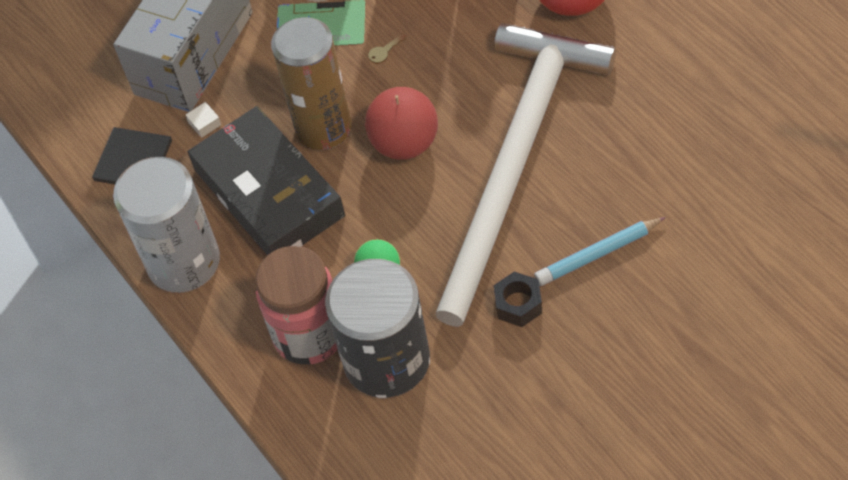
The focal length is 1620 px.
Say the depth of the box @ (266,182).
(a) 1.4 m (b) 2.6 m
(a)
distance camera the can @ (312,83)
(a) 1.4 m (b) 0.6 m
(a)
What is the distance between the camera and the jar @ (296,304)?
(a) 1.3 m (b) 0.6 m
(a)
How far away from the viewer does the surface at (53,427) sit?
(a) 2.1 m (b) 3.7 m
(a)
Find the depth of the surface at (715,478).
(a) 2.0 m (b) 1.3 m
(b)
How far away from the viewer does the surface at (246,223) sit?
(a) 0.9 m (b) 1.4 m (c) 2.3 m
(b)
